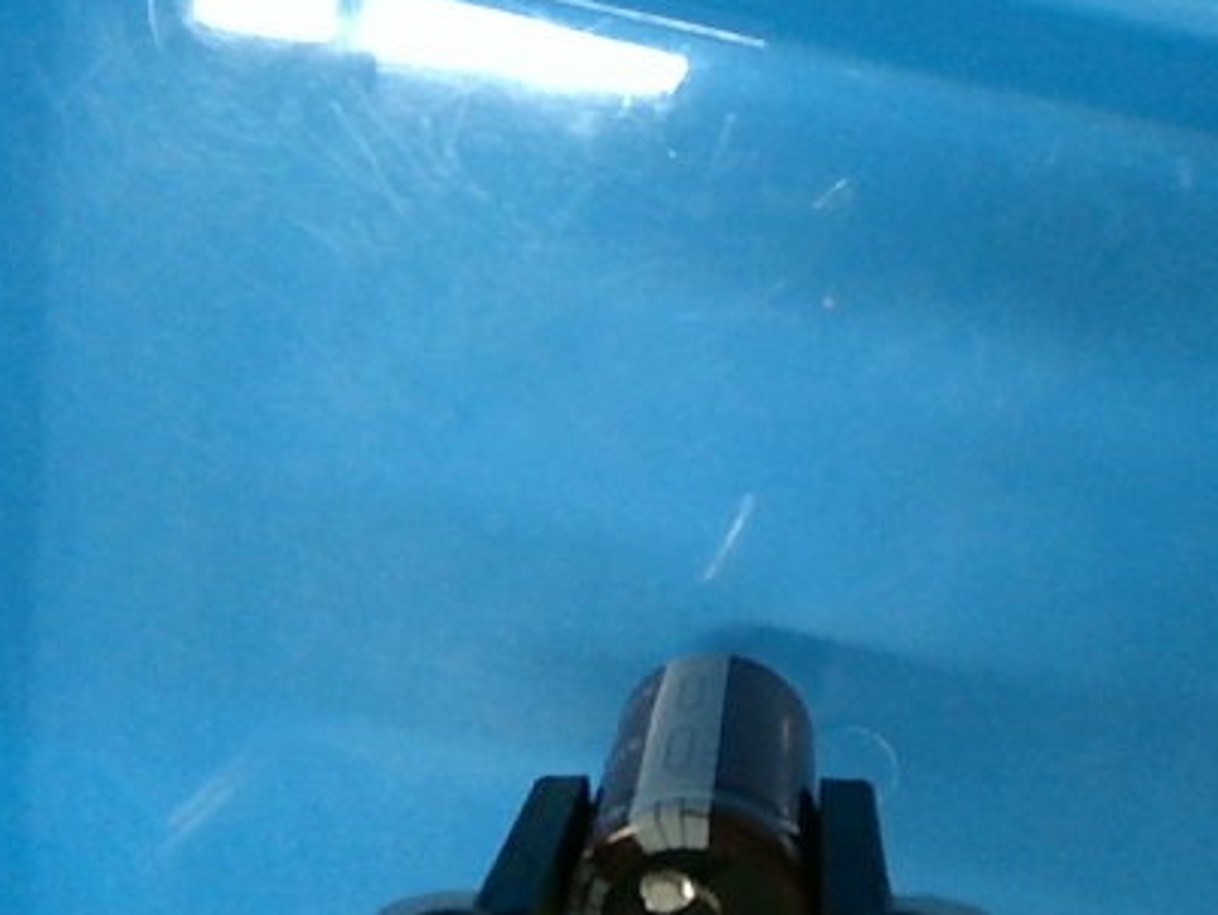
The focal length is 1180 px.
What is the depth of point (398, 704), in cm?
19.6
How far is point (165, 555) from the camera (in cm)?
19.3
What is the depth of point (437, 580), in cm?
18.9
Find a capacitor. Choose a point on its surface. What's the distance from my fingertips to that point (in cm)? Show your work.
Where the fingertips would meet: pixel (699, 890), depth ≈ 16.4 cm
Capacitor: pixel (692, 904), depth ≈ 13.2 cm
Ahead = object depth - fingertip depth = 13.2 - 16.4 = -3.2 cm
Right of the fingertips ≈ 0.1 cm
Down from the fingertips ≈ -1.1 cm
Total distance = √(ahead² + right² + down²) = √((-3.2)² + 0.1² + (-1.1)²) = 3.4 cm
